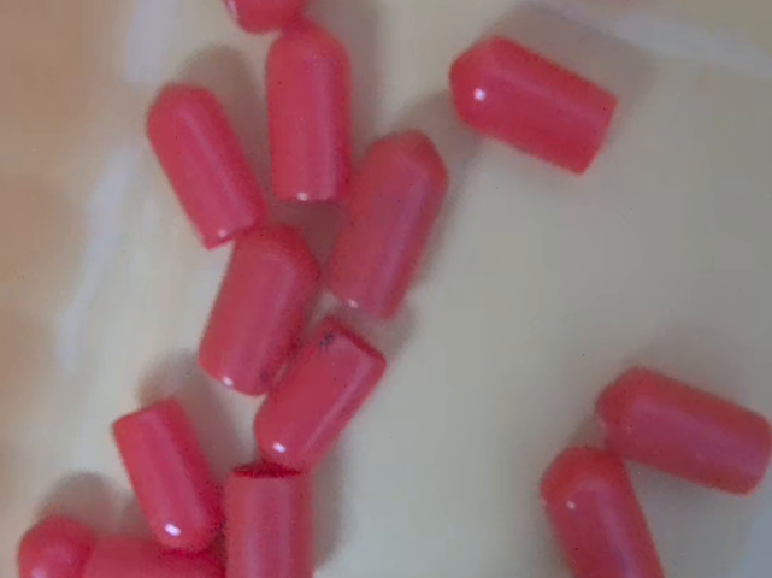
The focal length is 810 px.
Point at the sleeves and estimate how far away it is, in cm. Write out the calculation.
Position in the image: (263, 290)
Opposite edges: (235, 389), (289, 226)
Size in pixels = √((289 − 235)² + (389 − 226)²) = 172 px
Actual size ≈ 2.0 cm
Distance = focal length × actual size / size in pixels = 810 × 2.0 / 172 = 9.4 cm
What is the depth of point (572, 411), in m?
0.101
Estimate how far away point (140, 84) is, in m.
0.100
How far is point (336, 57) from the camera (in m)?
0.094
